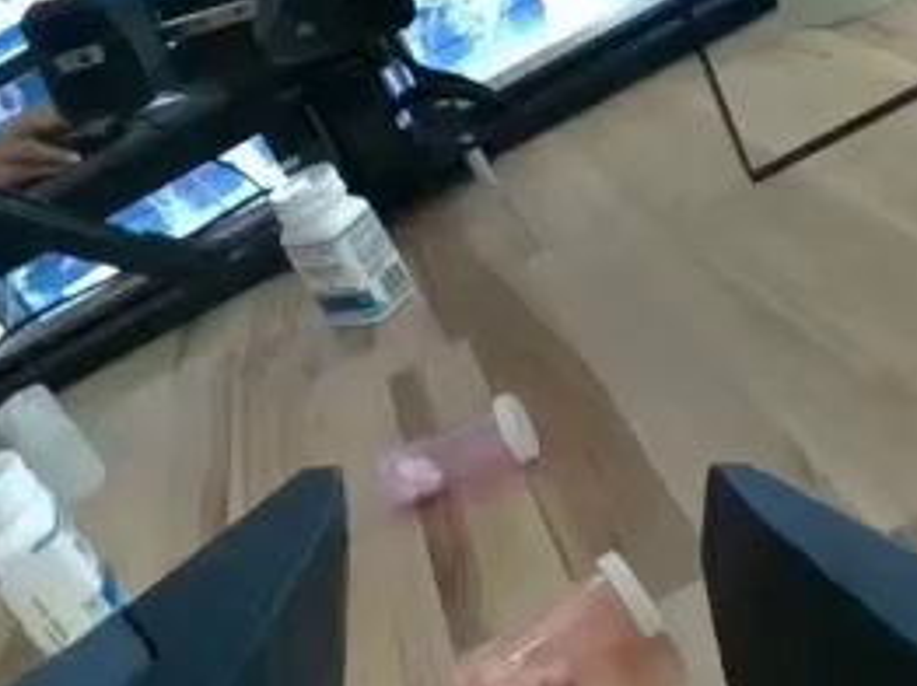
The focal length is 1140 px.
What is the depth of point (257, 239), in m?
0.76
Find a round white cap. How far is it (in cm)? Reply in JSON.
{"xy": [509, 414], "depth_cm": 43.8}
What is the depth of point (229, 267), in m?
0.76
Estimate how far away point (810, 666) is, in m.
0.08
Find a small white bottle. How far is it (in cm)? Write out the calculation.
Pixel: (337, 246)
Opposite edges: (300, 270), (381, 222)
Size in the image = √((381 − 300)² + (270 − 222)²) = 94 px
True size ≈ 5.1 cm
Depth = focal length × true size ÷ size in the image = 1140 × 5.1 ÷ 94 = 61.9 cm
